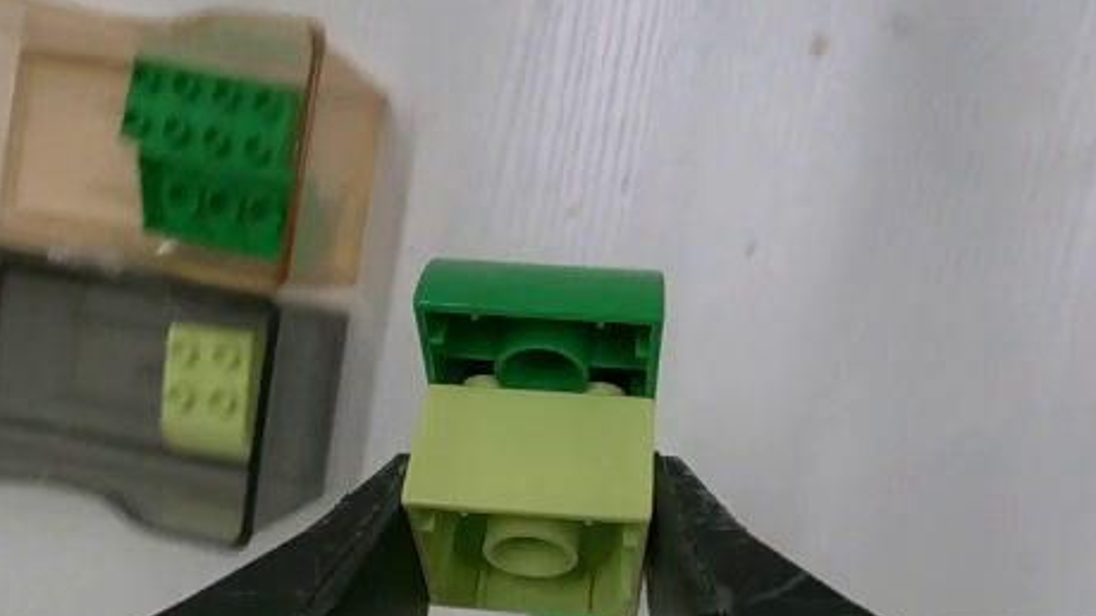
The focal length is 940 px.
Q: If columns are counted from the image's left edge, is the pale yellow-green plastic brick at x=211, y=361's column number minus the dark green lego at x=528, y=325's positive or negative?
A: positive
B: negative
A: B: negative
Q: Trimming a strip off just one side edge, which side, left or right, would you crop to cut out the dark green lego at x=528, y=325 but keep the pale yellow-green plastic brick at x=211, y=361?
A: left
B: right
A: B: right
